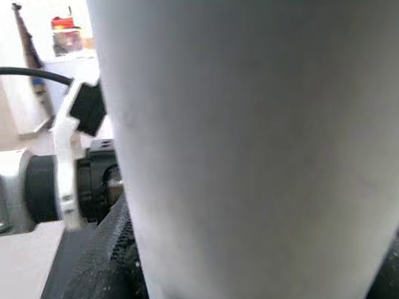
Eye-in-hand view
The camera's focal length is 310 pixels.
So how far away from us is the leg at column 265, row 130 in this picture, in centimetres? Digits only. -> 4.4
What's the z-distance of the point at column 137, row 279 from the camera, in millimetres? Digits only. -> 67
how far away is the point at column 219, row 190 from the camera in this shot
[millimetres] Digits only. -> 51
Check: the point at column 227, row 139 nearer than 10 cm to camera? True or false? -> true
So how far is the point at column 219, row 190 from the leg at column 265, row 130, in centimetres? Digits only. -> 1.3
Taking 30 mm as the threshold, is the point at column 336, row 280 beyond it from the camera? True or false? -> true
